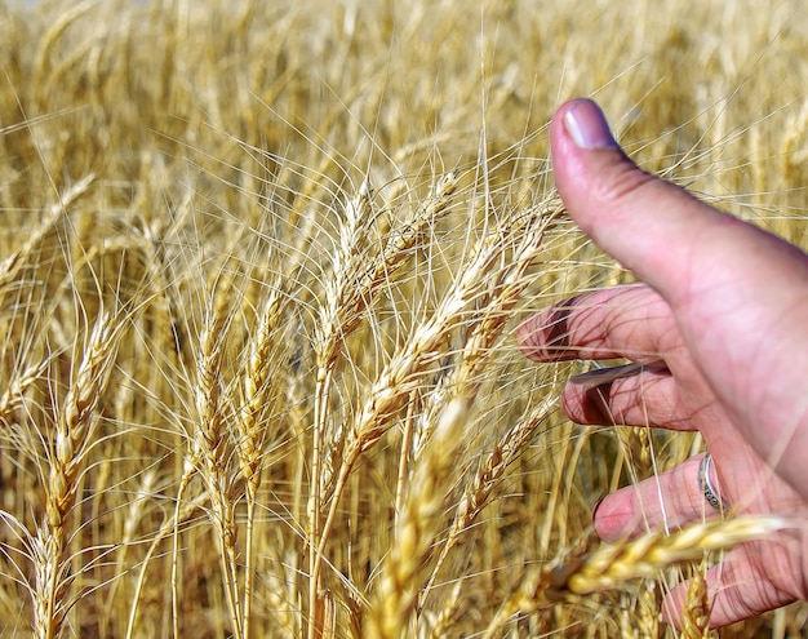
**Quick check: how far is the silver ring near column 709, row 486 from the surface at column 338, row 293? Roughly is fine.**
about 161 mm

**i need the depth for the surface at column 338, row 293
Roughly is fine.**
about 355 mm

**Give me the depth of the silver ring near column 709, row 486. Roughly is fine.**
about 417 mm

